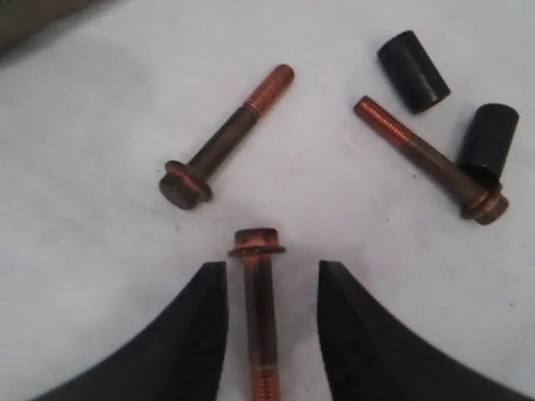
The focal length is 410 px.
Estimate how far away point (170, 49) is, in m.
0.17
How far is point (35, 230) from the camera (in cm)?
14.0
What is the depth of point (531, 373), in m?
0.17
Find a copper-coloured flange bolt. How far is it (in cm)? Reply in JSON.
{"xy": [483, 206], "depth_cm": 16.5}
